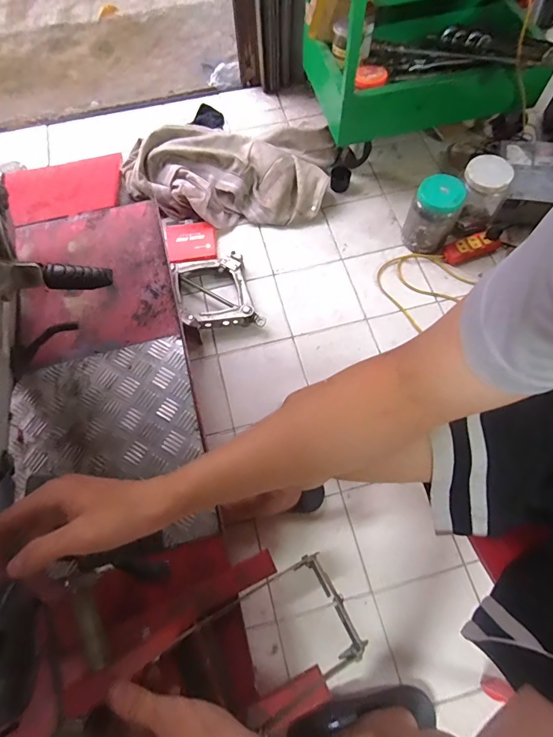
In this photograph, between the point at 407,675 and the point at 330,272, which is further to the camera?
the point at 330,272

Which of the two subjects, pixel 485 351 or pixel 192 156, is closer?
pixel 485 351

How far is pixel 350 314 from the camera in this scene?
1033 mm

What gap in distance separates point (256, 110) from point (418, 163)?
0.57m

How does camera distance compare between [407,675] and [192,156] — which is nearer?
[407,675]

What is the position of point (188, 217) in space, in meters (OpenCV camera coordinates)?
(-0.249, -0.429, 1.135)

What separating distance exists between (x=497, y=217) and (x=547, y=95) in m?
0.67

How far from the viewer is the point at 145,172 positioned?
1.11 metres

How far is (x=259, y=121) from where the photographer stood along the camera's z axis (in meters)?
1.32

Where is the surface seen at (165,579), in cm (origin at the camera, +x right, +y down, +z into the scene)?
(-18.5, 35.2, 66.8)

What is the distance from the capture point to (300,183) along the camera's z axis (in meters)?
1.14

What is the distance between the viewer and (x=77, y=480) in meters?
0.32

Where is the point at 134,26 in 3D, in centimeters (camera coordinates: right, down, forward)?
(-54.1, -130.1, 152.0)

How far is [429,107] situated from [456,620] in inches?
47.26

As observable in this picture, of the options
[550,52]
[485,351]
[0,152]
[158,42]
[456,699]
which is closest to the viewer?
[485,351]

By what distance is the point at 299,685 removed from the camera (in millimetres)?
557

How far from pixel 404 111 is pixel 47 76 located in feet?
4.17

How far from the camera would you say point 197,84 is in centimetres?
138.1

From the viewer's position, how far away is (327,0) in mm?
998

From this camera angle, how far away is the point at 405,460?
0.40 m

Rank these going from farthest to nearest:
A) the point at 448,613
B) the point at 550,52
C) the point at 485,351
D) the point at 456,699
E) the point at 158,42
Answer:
the point at 158,42
the point at 550,52
the point at 448,613
the point at 456,699
the point at 485,351

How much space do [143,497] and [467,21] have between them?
1515 millimetres

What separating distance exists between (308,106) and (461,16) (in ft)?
1.58
